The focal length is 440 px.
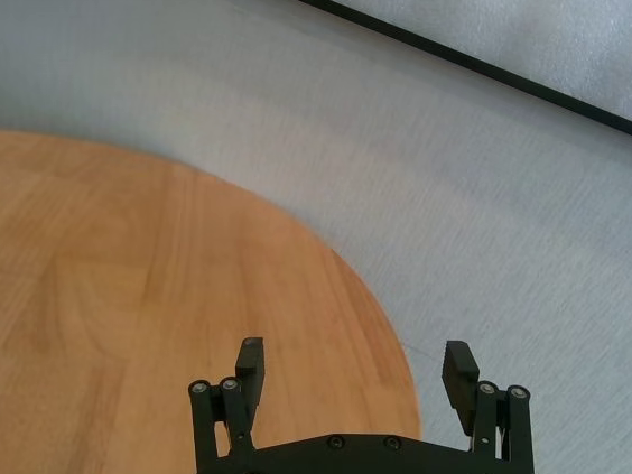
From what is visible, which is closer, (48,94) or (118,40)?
(118,40)

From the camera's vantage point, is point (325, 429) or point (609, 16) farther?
point (609, 16)

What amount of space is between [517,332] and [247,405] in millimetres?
505

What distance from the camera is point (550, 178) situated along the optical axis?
47.3cm

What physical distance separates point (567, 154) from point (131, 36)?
0.531 metres

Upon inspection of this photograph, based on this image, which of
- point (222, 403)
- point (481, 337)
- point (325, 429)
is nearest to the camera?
point (222, 403)

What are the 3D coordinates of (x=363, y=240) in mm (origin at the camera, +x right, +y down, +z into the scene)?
(61, 4, 570)

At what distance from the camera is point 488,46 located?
423 millimetres

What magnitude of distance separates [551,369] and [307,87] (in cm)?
46.9

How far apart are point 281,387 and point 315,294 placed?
0.420 feet

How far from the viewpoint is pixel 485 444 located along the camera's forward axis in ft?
0.393

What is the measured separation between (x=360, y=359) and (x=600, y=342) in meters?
0.343

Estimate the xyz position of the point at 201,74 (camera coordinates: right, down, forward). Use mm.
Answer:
(-142, -201, 545)

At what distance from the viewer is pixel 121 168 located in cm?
53.0

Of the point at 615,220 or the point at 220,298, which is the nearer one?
the point at 220,298

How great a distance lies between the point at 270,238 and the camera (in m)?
0.505

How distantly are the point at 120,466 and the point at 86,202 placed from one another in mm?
288

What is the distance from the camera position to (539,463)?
2.045 feet

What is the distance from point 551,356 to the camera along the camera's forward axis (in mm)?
556

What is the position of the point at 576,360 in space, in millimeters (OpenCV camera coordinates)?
(329, 156, 548)

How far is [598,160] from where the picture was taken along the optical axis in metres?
0.452

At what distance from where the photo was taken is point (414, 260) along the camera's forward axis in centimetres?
56.0

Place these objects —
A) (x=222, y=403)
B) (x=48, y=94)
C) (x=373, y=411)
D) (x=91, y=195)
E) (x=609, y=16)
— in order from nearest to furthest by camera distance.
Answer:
(x=222, y=403)
(x=373, y=411)
(x=609, y=16)
(x=91, y=195)
(x=48, y=94)
